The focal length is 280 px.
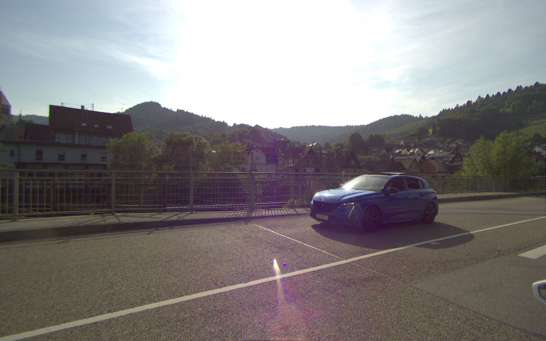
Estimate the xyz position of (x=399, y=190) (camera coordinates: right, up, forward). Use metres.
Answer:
(3.51, -0.48, 7.89)

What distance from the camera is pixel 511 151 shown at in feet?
74.4

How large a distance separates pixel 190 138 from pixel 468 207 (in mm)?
41086

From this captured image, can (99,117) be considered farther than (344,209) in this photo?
Yes

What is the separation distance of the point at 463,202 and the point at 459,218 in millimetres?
5900

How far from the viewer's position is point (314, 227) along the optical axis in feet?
24.2

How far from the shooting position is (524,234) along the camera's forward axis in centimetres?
703

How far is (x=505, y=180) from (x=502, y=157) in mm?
2077

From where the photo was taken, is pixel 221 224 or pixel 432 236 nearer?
pixel 432 236

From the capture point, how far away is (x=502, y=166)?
22810 millimetres

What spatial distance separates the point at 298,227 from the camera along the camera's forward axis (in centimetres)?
744

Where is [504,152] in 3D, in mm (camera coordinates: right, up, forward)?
(20092, 1726, 24517)

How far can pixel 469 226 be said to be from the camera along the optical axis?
26.2 ft

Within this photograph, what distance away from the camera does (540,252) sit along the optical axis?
5.48 metres

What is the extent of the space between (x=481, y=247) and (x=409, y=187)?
3111 mm

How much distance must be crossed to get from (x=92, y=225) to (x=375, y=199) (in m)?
6.95

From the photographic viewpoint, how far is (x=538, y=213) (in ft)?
35.6

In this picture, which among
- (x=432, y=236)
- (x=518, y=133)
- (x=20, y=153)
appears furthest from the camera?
(x=20, y=153)

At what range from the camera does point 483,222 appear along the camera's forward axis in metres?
8.58

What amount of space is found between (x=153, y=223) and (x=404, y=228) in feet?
21.4

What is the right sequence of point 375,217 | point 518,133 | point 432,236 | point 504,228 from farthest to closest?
point 518,133
point 504,228
point 375,217
point 432,236

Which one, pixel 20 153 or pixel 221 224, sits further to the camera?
pixel 20 153

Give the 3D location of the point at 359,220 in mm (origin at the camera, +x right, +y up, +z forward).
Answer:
(2551, -1392, 8430)
